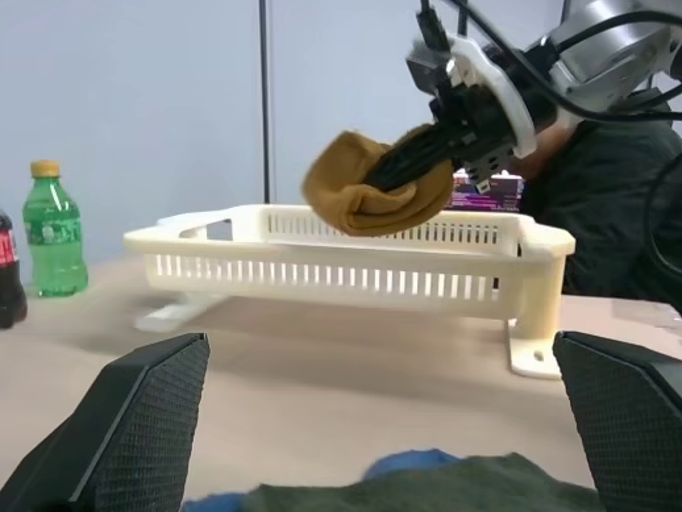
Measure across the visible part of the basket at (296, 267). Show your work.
True size ~ 36.7 cm
Edges: (126, 246), (559, 300)
Size in pixels = sqrt((559 - 126)**2 + (300 - 246)**2) = 436 px
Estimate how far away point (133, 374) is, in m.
0.07
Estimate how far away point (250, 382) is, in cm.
39.9
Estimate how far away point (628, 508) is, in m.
0.08
